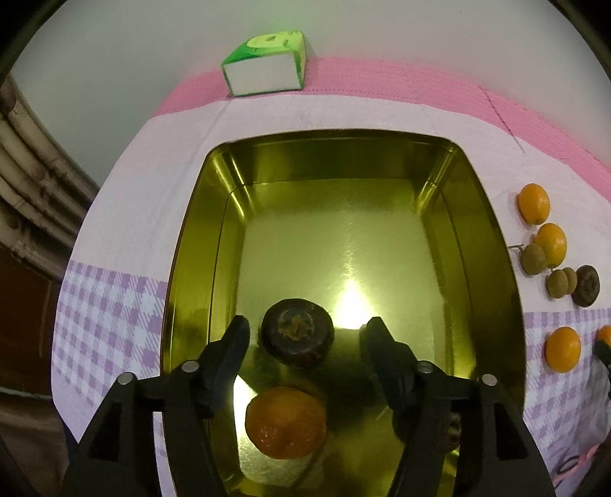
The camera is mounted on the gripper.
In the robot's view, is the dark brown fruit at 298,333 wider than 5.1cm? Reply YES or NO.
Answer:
NO
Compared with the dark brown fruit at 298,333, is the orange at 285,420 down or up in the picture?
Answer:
down
